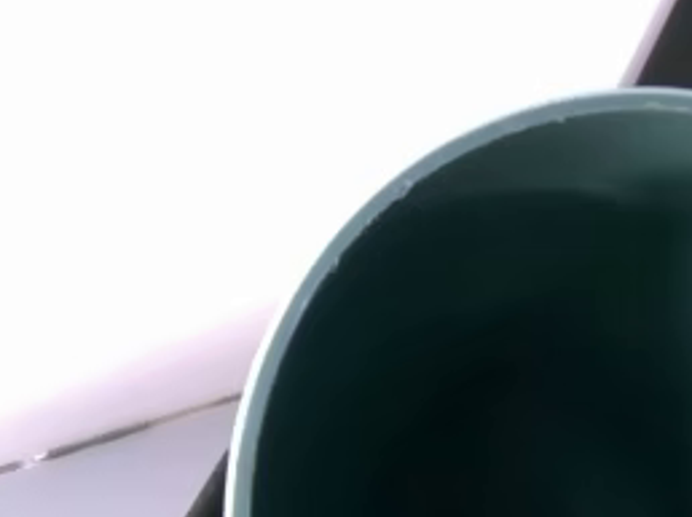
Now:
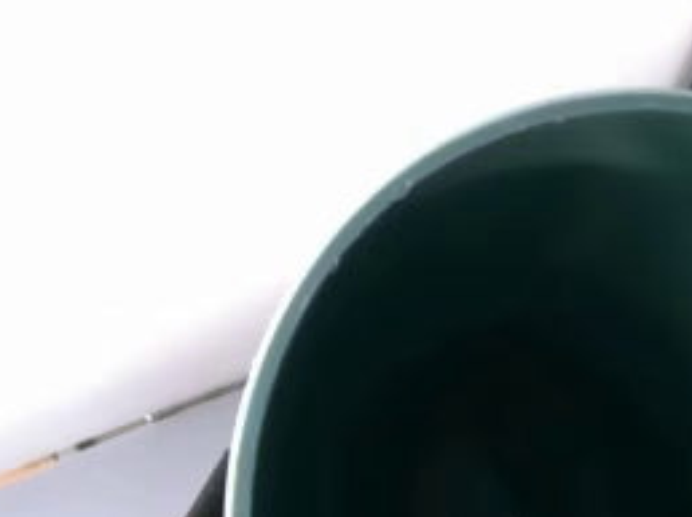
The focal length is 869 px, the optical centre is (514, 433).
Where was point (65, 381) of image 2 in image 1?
out of view
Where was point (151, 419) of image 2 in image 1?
[40, 458]
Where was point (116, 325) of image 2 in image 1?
[15, 353]
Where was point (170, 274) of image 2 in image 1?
[77, 303]
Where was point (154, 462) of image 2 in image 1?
[39, 502]
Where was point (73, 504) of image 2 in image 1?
out of view
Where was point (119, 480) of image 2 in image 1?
out of view
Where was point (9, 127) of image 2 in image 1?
out of view
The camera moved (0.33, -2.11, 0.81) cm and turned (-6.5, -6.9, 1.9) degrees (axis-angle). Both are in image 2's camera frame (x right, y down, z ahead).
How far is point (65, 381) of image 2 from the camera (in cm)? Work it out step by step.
Match in image 1: out of view, so can't triangulate
Depth ≈ 35.8 cm
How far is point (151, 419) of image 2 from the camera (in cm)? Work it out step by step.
Match in image 1: (40, 458)
Lens distortion: small
Without the rotation = (40, 458) rotated by (6.5, 6.9, -1.9) degrees = (167, 374)
Parallax in y = 374 − 419 = -45 px
Pixels from centre = 374 − 433 = -59 px
Depth = (focal length × move down − pixels from centre × move ahead) ÷ parallax = (869 × (-2.11) − (-59) × 0.81) ÷ (-45) = (-1833.59 − (-47.79)) ÷ (-45) = -1785.8 ÷ (-45) = 39.7 cm
